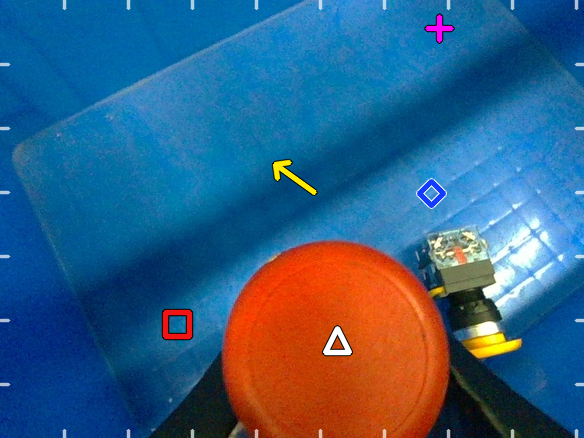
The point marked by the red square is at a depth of 241 mm.
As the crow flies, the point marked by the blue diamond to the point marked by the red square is 196 mm.
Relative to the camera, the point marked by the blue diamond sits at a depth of 265 mm.
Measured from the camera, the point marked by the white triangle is 63 mm away.
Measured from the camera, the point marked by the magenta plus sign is 306 mm away.
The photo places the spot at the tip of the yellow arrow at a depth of 273 mm.
